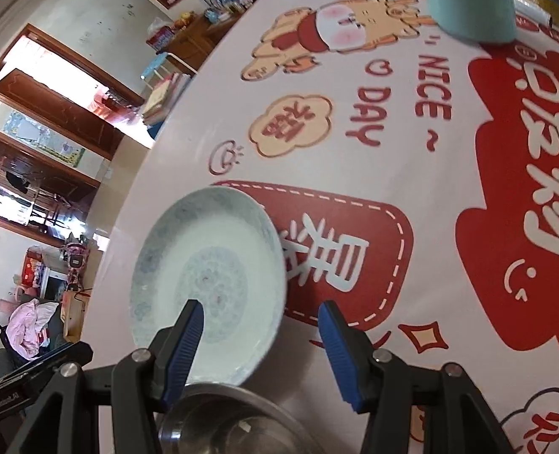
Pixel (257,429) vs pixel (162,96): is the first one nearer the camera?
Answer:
Yes
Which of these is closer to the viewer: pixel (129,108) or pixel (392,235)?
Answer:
Pixel (392,235)
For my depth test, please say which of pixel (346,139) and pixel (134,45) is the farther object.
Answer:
Pixel (134,45)
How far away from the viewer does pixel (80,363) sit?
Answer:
133 millimeters
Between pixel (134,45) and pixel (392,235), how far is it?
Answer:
3690 millimeters
